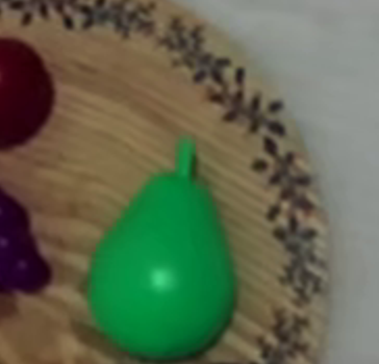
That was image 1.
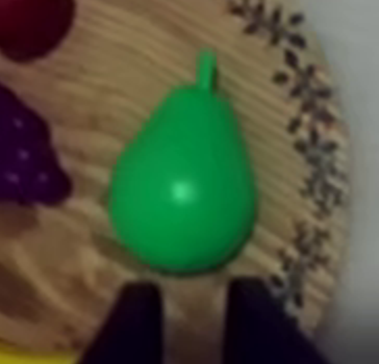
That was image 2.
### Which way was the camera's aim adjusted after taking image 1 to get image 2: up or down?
Down.

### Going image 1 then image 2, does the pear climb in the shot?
Yes.

